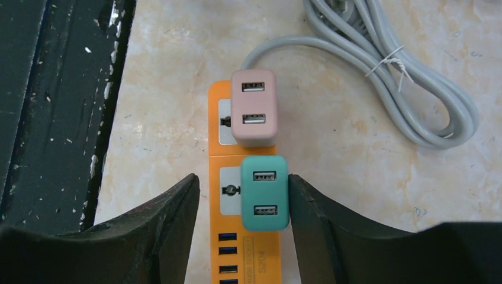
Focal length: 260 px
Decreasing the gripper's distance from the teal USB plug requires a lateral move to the right.
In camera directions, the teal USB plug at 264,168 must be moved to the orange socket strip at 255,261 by 0.4cm to the left, 6.8cm down and 3.8cm forward.
